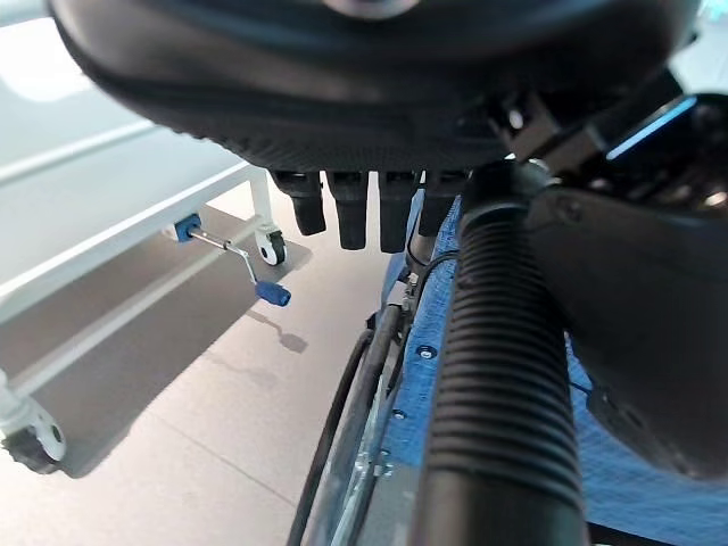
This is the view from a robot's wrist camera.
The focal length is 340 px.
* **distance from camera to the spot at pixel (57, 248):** 13.9in
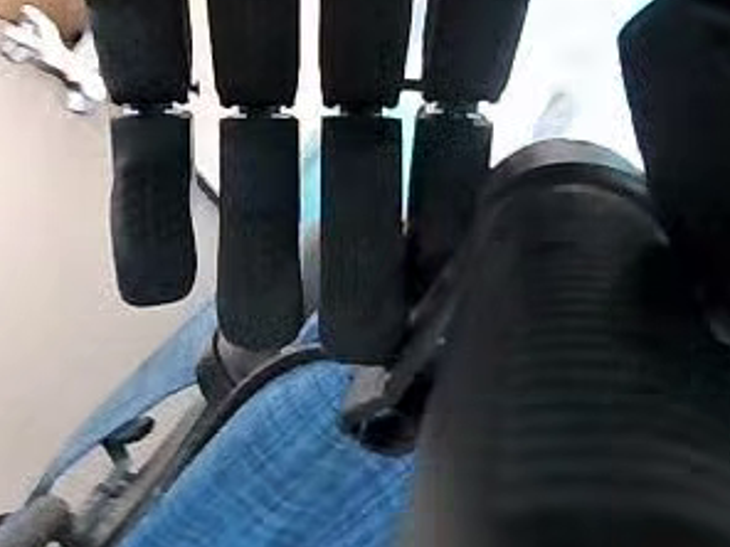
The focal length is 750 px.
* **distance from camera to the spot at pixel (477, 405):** 2.4in
